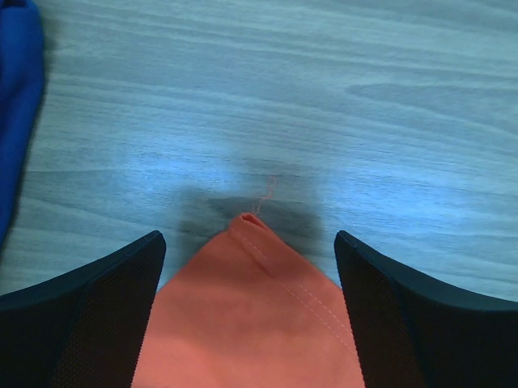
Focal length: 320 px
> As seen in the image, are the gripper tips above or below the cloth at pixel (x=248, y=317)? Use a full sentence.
In the image, the gripper tips are above the cloth at pixel (x=248, y=317).
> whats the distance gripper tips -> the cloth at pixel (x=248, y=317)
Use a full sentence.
The distance separating the cloth at pixel (x=248, y=317) from the fingertips is 5.2 centimeters.
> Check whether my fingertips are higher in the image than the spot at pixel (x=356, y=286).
Yes.
